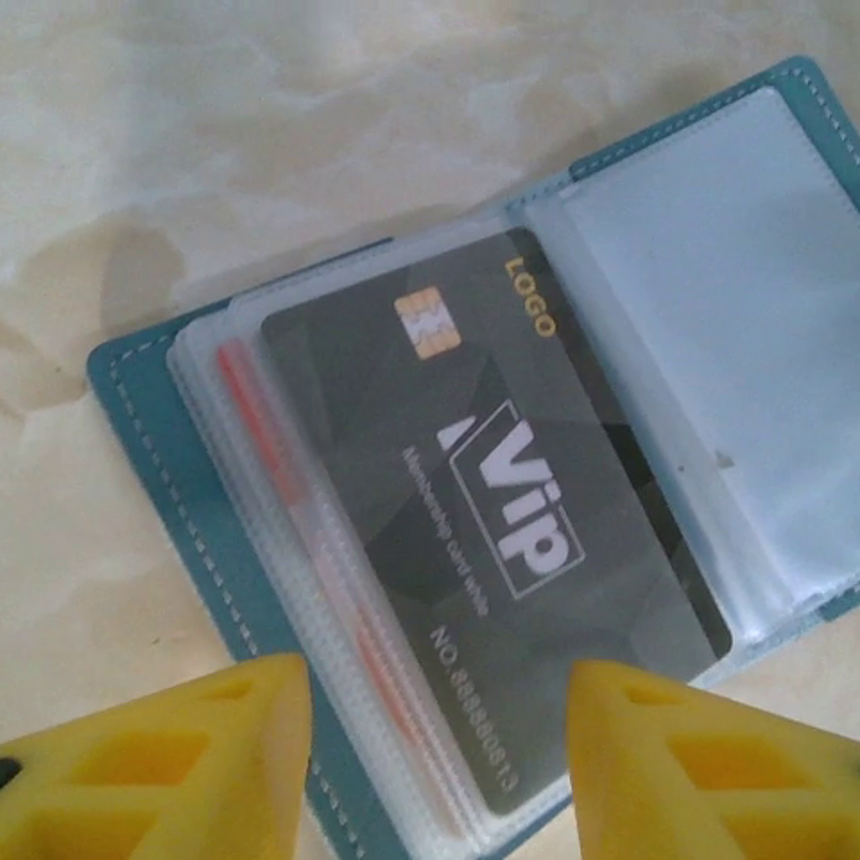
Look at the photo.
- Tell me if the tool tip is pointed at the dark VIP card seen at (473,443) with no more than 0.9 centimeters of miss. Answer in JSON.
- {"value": false}
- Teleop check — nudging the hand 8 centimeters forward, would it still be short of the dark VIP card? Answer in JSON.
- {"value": false}
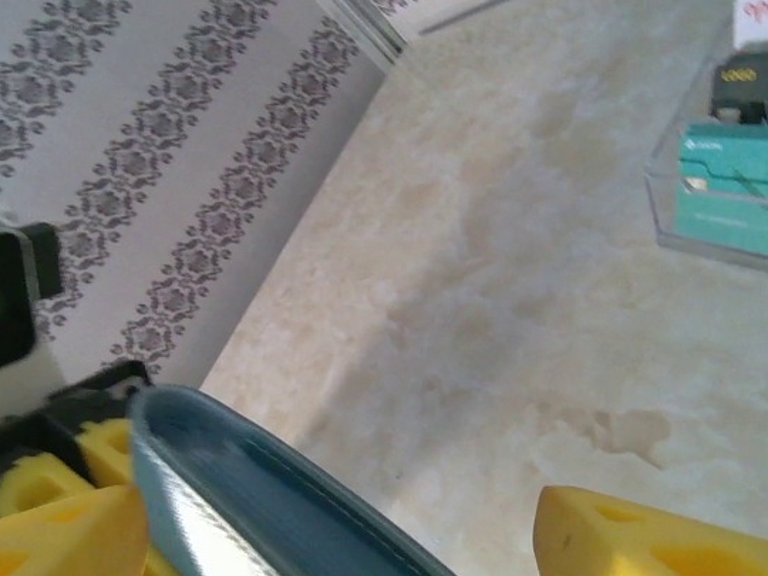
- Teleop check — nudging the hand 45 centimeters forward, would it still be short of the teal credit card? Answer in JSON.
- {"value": false}
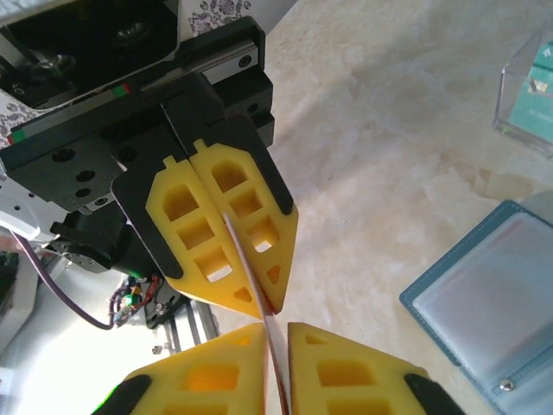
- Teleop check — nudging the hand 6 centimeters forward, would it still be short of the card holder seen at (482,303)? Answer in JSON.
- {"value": true}
